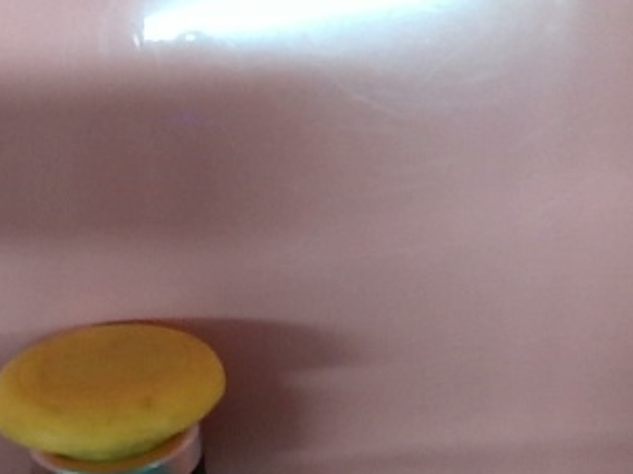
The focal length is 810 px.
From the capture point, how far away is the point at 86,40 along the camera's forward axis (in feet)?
0.46

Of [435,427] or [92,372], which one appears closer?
[92,372]

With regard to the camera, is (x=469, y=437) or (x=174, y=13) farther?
(x=469, y=437)

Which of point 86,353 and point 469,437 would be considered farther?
point 469,437

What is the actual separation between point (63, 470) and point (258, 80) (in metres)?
0.08

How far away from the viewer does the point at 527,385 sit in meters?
0.16

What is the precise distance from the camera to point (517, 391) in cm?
16.3

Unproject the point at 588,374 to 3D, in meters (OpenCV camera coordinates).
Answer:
(0.051, 0.027, 0.164)

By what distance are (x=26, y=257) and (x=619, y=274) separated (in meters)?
0.11

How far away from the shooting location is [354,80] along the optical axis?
148 millimetres

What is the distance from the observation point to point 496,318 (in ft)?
0.52

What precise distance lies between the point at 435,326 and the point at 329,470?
0.04 m

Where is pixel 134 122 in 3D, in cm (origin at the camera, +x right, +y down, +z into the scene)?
(-3.3, -2.1, 14.5)

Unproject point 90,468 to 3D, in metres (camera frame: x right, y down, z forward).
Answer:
(-0.037, 0.039, 0.129)

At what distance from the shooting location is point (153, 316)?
0.499 feet

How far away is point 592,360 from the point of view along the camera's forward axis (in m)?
0.16

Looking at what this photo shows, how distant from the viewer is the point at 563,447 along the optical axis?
0.17 m

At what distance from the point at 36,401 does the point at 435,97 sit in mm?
88

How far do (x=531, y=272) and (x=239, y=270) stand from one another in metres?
0.05

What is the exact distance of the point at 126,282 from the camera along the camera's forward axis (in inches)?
5.92
